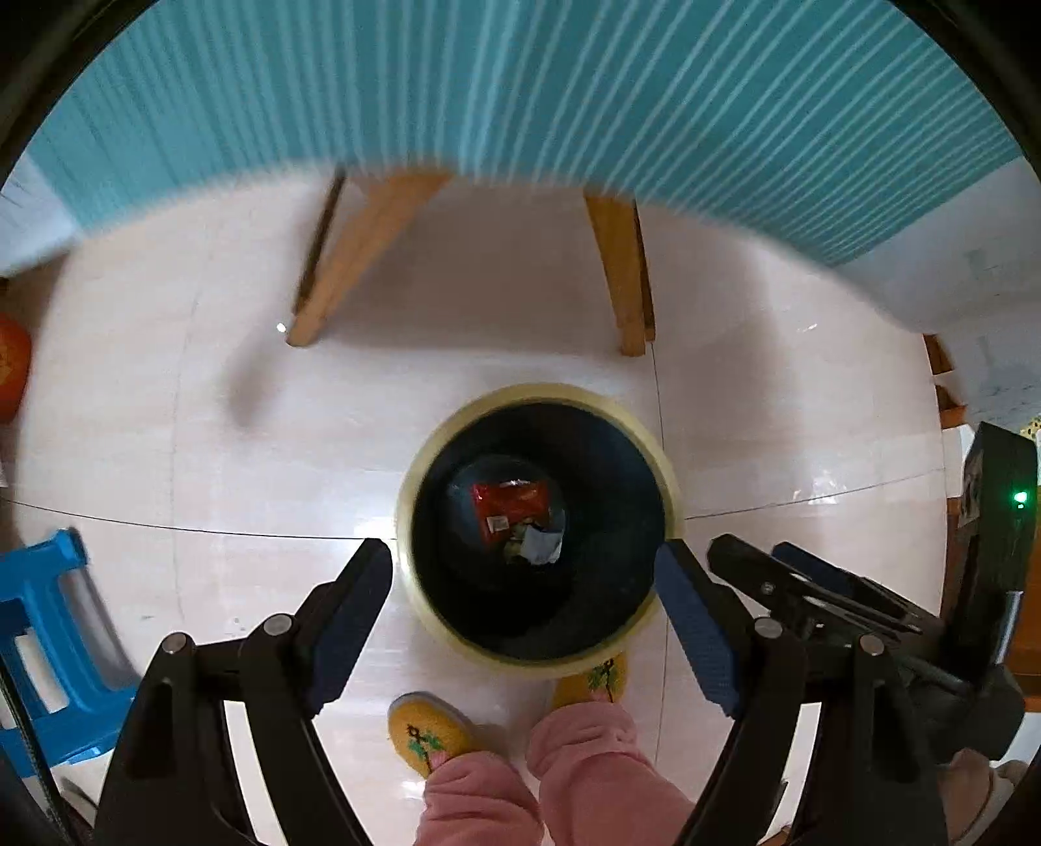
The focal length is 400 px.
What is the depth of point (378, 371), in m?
0.531
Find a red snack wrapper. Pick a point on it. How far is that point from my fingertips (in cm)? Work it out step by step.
Where the fingertips would meet: at (518, 545), depth ≈ 13.1 cm
Red snack wrapper: at (504, 504), depth ≈ 50.8 cm
Forward = object depth - fingertip depth = 50.8 - 13.1 = 37.7 cm
Right of the fingertips ≈ -1.8 cm
Down from the fingertips ≈ 4.5 cm
Straight-line distance = sqrt(forward^2 + right^2 + down^2) = sqrt(37.7^2 + (-1.8)^2 + 4.5^2) = 38.0 cm
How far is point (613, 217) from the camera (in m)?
0.293
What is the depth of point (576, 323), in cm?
60.4
